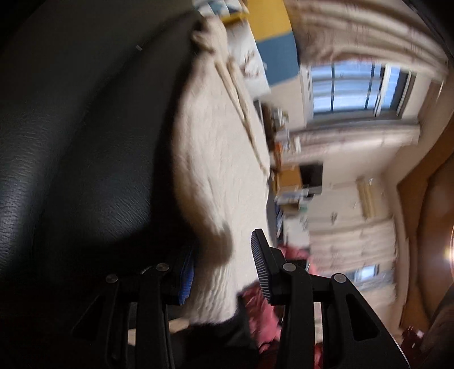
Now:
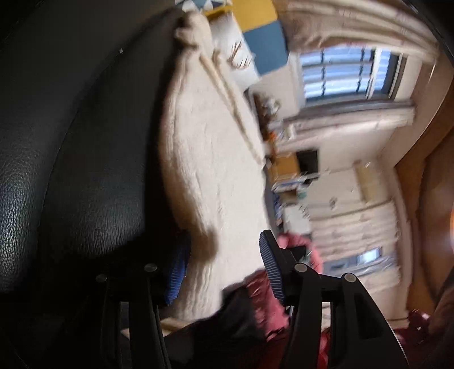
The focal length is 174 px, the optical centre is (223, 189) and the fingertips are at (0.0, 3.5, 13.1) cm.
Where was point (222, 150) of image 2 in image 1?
[231, 156]
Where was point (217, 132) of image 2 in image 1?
[228, 138]
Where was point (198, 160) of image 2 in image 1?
[209, 163]
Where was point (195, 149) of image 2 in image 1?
[207, 152]
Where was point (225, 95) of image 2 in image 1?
[237, 102]
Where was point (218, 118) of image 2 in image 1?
[229, 123]
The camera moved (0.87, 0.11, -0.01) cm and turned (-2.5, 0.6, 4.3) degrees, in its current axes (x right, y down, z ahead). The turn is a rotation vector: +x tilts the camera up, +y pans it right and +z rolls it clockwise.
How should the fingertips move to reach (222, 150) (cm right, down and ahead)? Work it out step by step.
Match in image 1: (231, 156)
Lens distortion: small
Without the rotation = (231, 156) rotated by (2.5, -0.6, -4.3) degrees = (226, 148)
Parallax in x = 226 - 222 = 4 px, too small to triangulate
Depth by eye: about 23.5 cm
Right of the camera: about -0.3 cm
Down from the camera: about -5.4 cm
Offset = (right, down, depth) - fingertips = (-0.3, -5.4, 23.5) - (0.0, 3.5, 13.1) = (-0.3, -8.9, 10.4) cm
Is that point where the fingertips would close? no
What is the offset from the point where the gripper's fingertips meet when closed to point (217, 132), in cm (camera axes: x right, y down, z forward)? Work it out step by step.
Match in image 1: (228, 138)
Lens distortion: small
Without the rotation = (228, 138) rotated by (2.5, -0.6, -4.3) degrees = (222, 129)
Parallax in x = 222 - 217 = 5 px, too small to triangulate
Depth by eye: about 23.1 cm
Right of the camera: about -0.9 cm
Down from the camera: about -7.8 cm
Offset = (right, down, depth) - fingertips = (-0.9, -7.8, 23.1) - (0.0, 3.5, 13.1) = (-0.9, -11.3, 10.0) cm
Is that point where the fingertips would close? no
